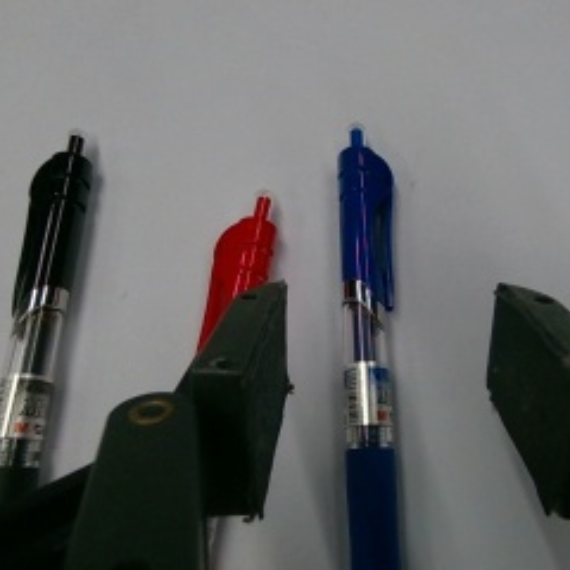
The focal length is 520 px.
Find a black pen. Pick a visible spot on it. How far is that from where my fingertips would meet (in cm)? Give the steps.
Where the fingertips would meet: pixel (379, 315), depth ≈ 11.2 cm
Black pen: pixel (60, 184), depth ≈ 14.8 cm
Forward = object depth − fingertip depth = 14.8 − 11.2 = 3.6 cm
Right of the fingertips ≈ -8.9 cm
Down from the fingertips ≈ -3.5 cm
Distance = √(forward² + right² + down²) = √(3.6² + (-8.9)² + (-3.5)²) = 10.2 cm
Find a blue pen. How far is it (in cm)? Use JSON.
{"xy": [366, 172], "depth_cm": 15.2}
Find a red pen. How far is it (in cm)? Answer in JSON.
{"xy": [243, 252], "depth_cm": 14.0}
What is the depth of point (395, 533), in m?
0.117
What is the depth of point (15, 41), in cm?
18.1
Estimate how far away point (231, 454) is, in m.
0.073
